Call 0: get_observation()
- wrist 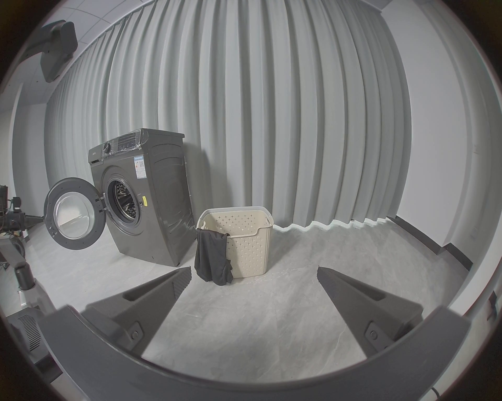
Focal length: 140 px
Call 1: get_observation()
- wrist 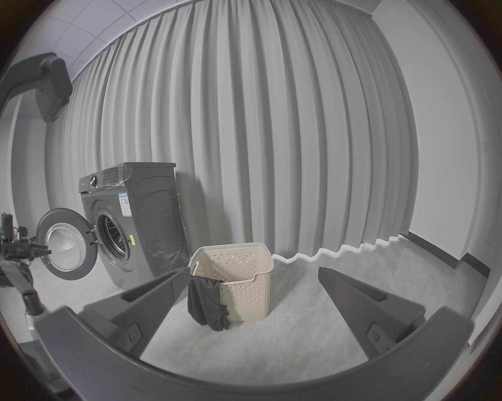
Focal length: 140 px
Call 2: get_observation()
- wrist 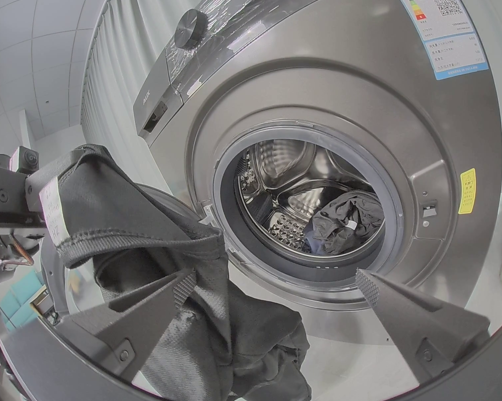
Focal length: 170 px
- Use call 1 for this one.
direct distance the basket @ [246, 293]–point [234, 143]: 0.89 m
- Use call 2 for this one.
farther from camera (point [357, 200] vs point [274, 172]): Point [274, 172]
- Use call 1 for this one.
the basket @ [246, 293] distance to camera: 0.54 m
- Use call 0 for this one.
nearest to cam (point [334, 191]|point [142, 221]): Point [142, 221]
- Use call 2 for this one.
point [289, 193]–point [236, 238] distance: 0.31 m
